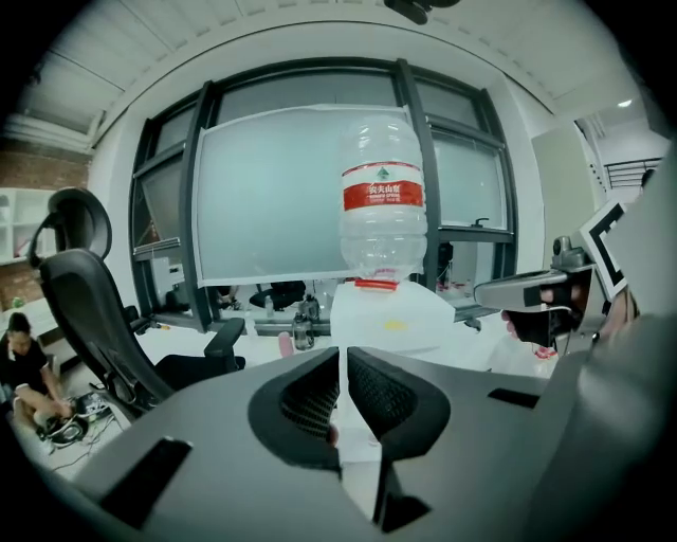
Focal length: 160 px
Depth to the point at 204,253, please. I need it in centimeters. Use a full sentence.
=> The point at 204,253 lies at roughly 94.8 cm from the camera.
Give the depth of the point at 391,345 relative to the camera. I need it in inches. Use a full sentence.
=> The distance from the camera to the point at 391,345 is 13.3 in.
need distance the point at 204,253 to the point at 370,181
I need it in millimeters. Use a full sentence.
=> A string stretched from the point at 204,253 to the point at 370,181 would measure 1219 mm.
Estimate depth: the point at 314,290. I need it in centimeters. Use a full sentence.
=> The camera sees the point at 314,290 at a depth of 127.0 cm.
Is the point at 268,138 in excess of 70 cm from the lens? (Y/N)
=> Y
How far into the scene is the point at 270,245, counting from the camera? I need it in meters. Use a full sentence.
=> The point at 270,245 lies at roughly 0.964 m from the camera.
